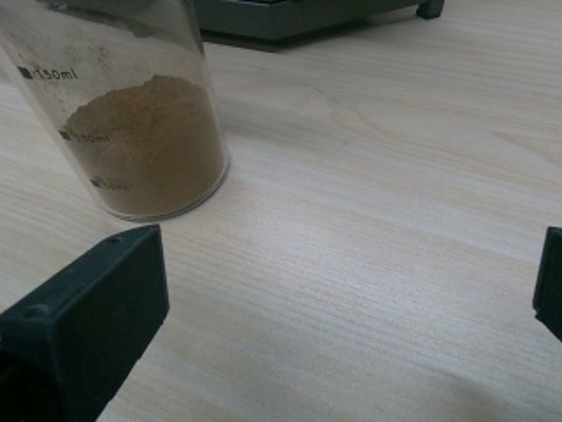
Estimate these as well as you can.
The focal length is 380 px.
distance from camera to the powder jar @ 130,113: 153 millimeters.
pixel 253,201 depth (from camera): 195 millimeters.
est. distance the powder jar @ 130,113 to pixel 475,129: 186 millimeters.
